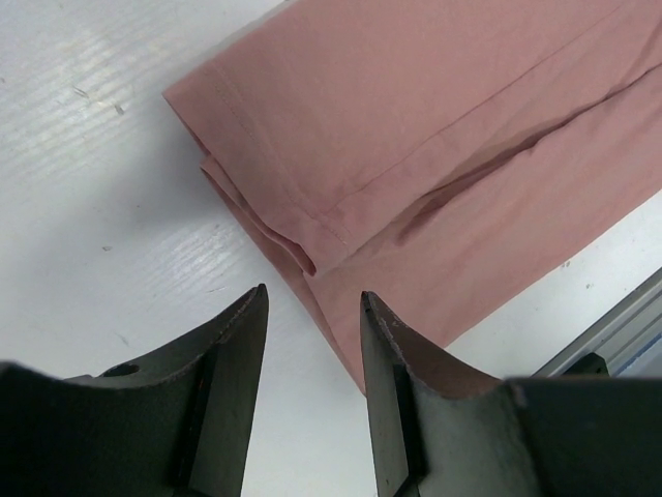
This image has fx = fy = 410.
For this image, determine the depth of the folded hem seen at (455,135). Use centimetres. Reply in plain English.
The z-distance from the camera to the folded hem seen at (455,135) is 23.0 cm.

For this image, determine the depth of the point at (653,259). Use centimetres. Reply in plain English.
The z-distance from the camera to the point at (653,259) is 35.9 cm.

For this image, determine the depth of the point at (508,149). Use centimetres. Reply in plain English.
The z-distance from the camera to the point at (508,149) is 25.6 cm.

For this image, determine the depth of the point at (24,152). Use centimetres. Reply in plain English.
The z-distance from the camera to the point at (24,152) is 17.1 cm.

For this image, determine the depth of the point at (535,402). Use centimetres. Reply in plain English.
The z-distance from the camera to the point at (535,402) is 3.2 cm.

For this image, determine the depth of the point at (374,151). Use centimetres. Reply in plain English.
The z-distance from the camera to the point at (374,151) is 22.1 cm.

